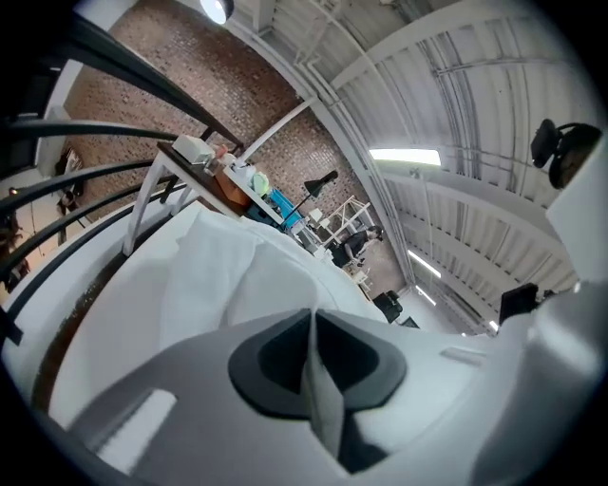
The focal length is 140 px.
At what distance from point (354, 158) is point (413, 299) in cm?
549.1

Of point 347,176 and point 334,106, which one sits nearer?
point 334,106

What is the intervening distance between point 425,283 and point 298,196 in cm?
558.0

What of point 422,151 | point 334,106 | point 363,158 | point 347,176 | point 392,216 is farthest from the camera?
point 392,216

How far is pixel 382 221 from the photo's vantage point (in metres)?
3.911

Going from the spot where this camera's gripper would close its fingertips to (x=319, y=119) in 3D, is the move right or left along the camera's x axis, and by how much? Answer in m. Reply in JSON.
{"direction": "right", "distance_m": 0.222}

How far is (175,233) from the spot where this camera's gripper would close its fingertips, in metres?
0.315

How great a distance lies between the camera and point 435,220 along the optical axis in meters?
2.623

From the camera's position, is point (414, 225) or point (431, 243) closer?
point (431, 243)

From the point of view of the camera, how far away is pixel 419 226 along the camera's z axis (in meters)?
3.103

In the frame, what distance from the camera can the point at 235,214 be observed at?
637mm

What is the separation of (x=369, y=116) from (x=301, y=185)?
6.076 feet

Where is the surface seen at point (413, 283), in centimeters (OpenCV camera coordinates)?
(418.7, 172.6, 481.0)

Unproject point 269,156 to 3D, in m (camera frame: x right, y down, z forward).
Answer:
(-0.709, -1.553, 2.399)

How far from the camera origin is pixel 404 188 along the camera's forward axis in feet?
9.275

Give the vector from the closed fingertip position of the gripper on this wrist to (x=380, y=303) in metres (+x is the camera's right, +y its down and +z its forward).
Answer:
(1.651, 1.399, 2.814)

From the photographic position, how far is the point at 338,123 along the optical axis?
7.894ft

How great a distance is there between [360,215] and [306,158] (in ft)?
5.949

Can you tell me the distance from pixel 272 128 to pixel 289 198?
136.5cm

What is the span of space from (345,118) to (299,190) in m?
1.633

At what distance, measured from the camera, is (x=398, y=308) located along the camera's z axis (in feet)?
9.808

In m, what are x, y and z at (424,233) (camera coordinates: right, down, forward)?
(2.854, -0.143, 2.966)

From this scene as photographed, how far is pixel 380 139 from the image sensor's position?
7.393ft

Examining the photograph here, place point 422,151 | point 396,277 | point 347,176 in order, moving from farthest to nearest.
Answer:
point 396,277 → point 347,176 → point 422,151

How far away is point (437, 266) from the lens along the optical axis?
11.555 ft

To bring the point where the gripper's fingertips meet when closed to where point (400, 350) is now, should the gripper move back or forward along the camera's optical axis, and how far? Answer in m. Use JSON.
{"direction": "back", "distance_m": 0.054}

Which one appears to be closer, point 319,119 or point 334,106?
point 334,106
